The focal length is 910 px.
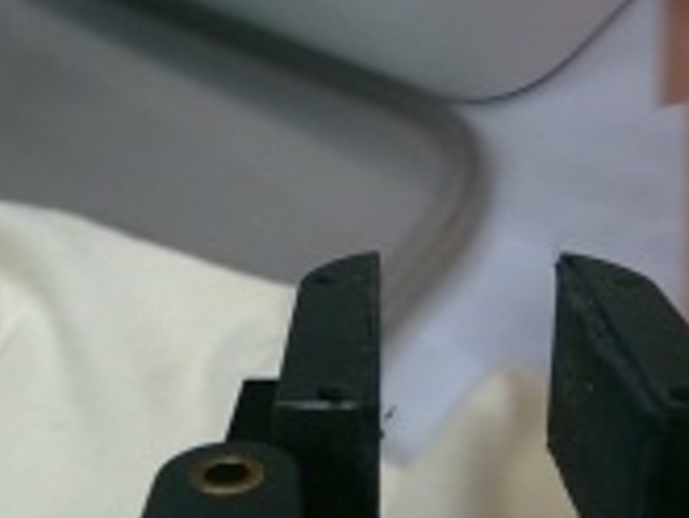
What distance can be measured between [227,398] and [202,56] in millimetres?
127

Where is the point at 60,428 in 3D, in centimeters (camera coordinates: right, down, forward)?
(-5.4, 3.2, 17.4)

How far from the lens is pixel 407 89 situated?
0.22 meters

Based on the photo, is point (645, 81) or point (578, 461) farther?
point (645, 81)

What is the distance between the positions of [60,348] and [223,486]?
0.13 metres

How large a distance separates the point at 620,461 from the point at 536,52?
152 mm

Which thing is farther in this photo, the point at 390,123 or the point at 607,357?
the point at 390,123

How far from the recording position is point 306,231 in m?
0.21

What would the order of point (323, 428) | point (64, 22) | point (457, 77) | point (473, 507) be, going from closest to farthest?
point (323, 428)
point (473, 507)
point (457, 77)
point (64, 22)

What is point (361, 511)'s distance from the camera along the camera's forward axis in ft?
0.25

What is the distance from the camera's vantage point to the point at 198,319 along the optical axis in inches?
7.06

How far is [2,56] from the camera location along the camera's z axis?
0.28 meters

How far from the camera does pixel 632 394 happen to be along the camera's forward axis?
7.6cm

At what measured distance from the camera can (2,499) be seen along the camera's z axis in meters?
0.17

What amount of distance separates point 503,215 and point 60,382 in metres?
0.10

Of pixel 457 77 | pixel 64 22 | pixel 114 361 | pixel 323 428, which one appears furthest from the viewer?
pixel 64 22

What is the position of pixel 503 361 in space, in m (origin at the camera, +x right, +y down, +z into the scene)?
(0.031, 0.020, 0.175)

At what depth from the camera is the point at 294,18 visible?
0.24 metres

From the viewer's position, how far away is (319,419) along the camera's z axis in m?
0.07

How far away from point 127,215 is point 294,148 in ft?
0.14

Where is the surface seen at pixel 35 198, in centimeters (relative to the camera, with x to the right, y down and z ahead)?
(-7.9, -1.5, 23.7)

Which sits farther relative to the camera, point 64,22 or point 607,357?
point 64,22
